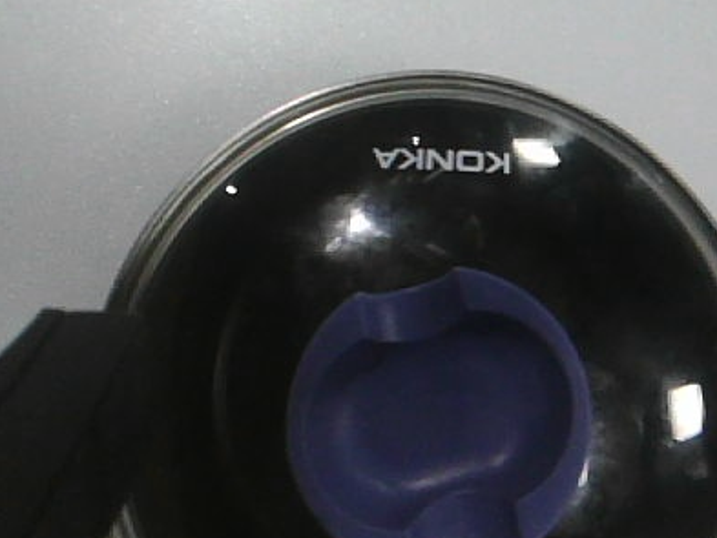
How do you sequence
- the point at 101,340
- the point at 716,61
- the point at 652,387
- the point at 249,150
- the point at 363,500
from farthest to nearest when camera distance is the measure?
the point at 716,61 > the point at 249,150 > the point at 652,387 > the point at 363,500 > the point at 101,340

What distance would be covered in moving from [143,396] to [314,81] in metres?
0.242

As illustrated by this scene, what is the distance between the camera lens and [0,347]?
1.106 feet

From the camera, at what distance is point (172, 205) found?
0.247 meters

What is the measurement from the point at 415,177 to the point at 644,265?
0.064 metres

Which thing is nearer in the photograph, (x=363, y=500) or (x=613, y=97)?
(x=363, y=500)

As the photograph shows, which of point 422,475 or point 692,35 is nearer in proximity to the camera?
point 422,475

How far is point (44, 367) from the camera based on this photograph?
98 mm

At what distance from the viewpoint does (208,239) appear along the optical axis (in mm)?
241

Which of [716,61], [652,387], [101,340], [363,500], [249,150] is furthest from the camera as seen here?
[716,61]

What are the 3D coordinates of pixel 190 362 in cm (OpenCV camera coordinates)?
(-4.3, 2.3, 23.9)

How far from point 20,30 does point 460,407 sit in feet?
0.810

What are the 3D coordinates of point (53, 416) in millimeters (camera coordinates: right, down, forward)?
(-29, 14, 91)

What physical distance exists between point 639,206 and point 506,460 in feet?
0.269

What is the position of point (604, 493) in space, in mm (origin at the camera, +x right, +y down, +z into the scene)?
(60, 55, 222)

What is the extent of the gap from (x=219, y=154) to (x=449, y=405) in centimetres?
10.1

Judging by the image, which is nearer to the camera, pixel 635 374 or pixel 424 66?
pixel 635 374

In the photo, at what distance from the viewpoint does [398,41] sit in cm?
33.3

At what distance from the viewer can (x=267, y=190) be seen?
0.788 ft

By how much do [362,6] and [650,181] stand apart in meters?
0.150

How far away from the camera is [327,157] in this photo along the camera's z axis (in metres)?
0.238

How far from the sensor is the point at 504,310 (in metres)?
0.186

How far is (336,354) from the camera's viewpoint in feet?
0.620
